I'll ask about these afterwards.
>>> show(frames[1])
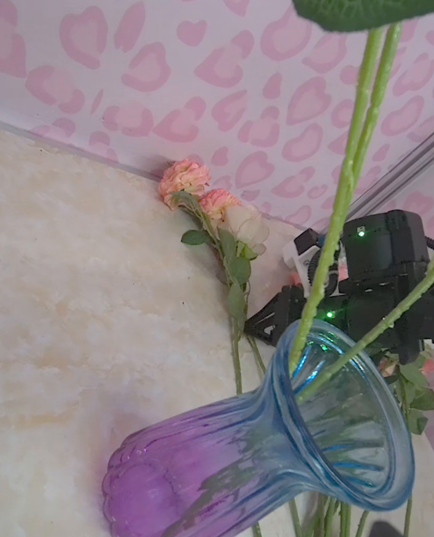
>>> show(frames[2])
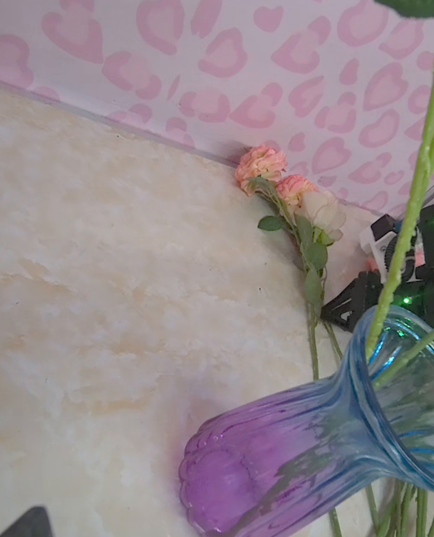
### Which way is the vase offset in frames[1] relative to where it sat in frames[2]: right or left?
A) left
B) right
A

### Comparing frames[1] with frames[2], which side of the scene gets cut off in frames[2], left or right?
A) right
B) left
A

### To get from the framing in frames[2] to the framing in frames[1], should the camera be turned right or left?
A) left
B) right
B

